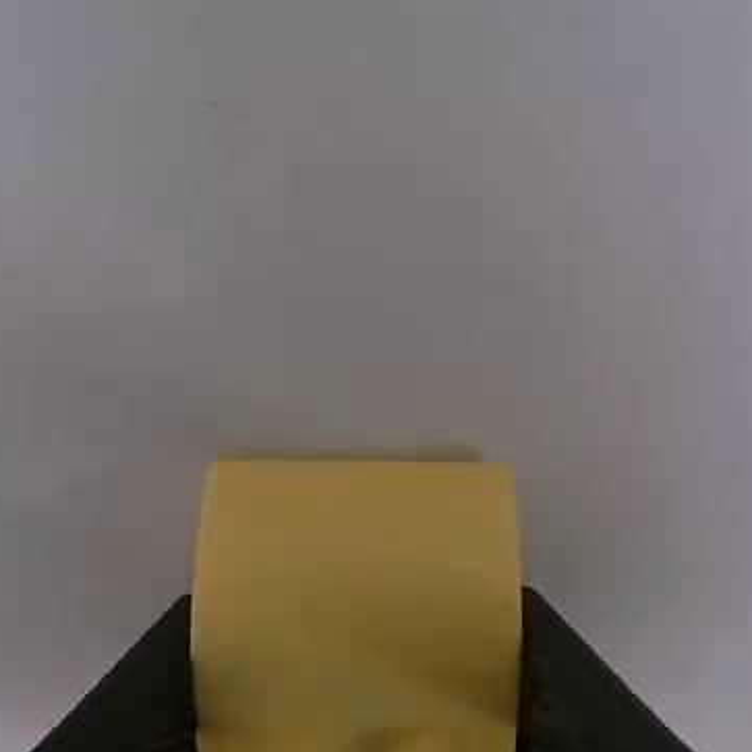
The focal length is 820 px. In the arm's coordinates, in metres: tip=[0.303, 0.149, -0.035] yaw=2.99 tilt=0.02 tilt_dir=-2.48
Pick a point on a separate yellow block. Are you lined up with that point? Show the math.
Separate yellow block: at (355, 597)
Going straight down, the gripper lands at: (358, 636)
Offset right in the image ≈ -0.001 m
Offset up in the image ≈ 0.014 m
Image right, in the arm's axes = (cos(yaw), sin(yaw)) = (cos(2.99), sin(2.99)) = (-0.989, 0.151)
Image up, in the arm's axes = (-sin(yaw), cos(yaw)) = (-0.151, -0.989)
Move = offset right × image right + offset up × image up = -0.001 × (-0.989, 0.151) + 0.014 × (-0.151, -0.989) = (-0.001, -0.014) m
New position = tip + move = (0.303, 0.149) + (-0.001, -0.014) = (0.302, 0.135) m
Length of the move = √((-0.001)² + (-0.014)²) = 0.014 m
Lined up (within 0.02 m)? 0.014 < 0.02, so yes
